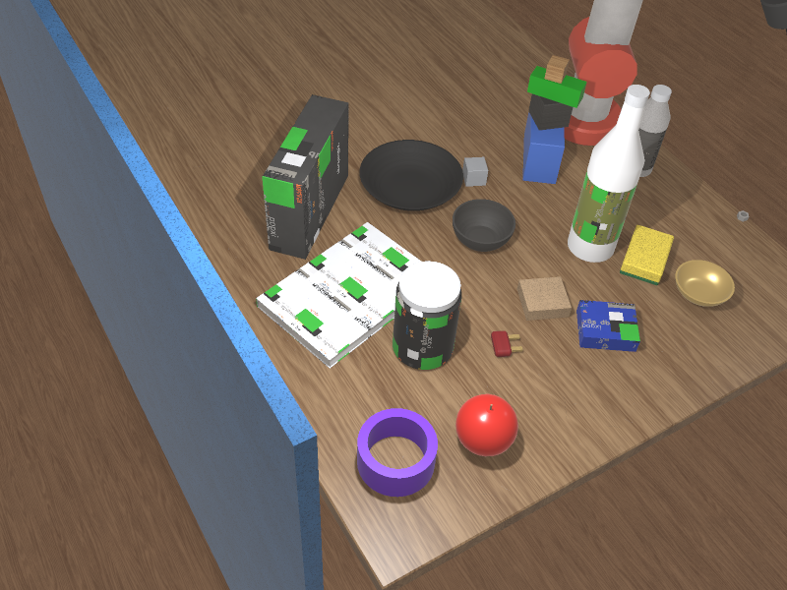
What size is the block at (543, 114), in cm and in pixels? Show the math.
Real size ≈ 6.9 cm
Endpoints: (530, 110), (569, 123)
Apparent size = √((569 − 530)² + (123 − 110)²) = 41 px
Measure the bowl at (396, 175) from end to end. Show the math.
Real size ≈ 17.1 cm
Endpoints: (360, 175), (462, 175)
Apparent size = 462 − 360 = 102 px
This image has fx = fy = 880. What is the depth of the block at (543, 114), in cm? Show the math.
Depth = focal length × real size ÷ apparent size = 880 × 6.9 ÷ 41 = 148.1 cm
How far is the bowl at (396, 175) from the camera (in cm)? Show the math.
Depth = focal length × real size ÷ apparent size = 880 × 17.1 ÷ 102 = 147.5 cm
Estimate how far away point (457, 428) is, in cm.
112.9
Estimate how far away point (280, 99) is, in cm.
162.7
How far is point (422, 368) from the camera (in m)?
1.23
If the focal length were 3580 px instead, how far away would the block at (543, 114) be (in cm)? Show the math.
Depth = focal length × real size ÷ apparent size = 3580 × 6.9 ÷ 41 = 602.5 cm
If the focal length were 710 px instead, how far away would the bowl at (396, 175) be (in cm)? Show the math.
Depth = focal length × real size ÷ apparent size = 710 × 17.1 ÷ 102 = 119.0 cm
